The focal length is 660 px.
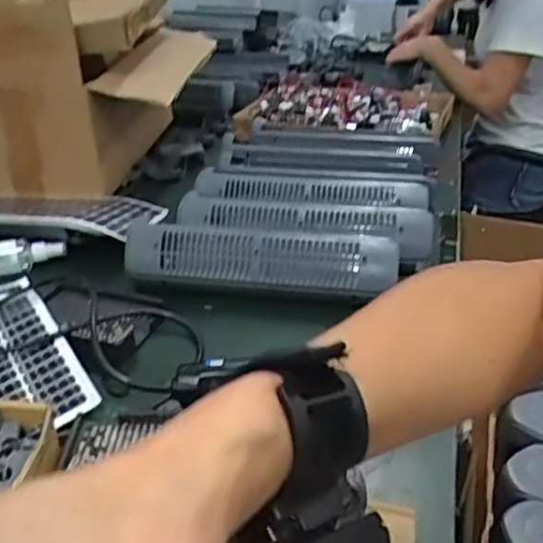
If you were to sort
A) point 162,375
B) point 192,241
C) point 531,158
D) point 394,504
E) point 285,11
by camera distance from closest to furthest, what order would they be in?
point 394,504
point 162,375
point 192,241
point 531,158
point 285,11

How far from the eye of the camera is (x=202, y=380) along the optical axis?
0.569 meters

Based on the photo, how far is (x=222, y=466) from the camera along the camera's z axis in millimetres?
186

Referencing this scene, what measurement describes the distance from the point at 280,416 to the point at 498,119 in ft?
5.528

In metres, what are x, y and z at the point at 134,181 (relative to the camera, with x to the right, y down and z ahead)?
(-0.224, -0.147, 1.075)

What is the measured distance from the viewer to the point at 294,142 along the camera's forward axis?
1057 mm

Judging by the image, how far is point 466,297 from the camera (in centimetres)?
29.9

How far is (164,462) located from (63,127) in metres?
0.821

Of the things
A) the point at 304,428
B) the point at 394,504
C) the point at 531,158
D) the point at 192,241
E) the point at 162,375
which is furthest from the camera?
the point at 531,158

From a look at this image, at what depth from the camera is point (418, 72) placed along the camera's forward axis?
6.165ft

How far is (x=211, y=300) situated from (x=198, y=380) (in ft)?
0.642

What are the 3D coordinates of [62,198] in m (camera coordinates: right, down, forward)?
(-0.307, -0.106, 0.965)

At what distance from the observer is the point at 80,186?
978mm

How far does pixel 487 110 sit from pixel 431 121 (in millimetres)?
608

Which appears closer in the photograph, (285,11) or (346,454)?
(346,454)

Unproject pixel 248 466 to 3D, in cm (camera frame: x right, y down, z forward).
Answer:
(-0.7, 5.7, 19.4)

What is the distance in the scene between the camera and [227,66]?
166.2 centimetres

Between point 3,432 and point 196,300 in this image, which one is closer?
point 3,432

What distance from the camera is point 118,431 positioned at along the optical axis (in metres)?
0.537

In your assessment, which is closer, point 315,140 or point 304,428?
point 304,428

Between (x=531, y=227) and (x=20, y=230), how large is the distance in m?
0.995

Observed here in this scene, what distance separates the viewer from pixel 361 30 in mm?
2547

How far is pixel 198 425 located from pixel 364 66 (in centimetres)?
185.4
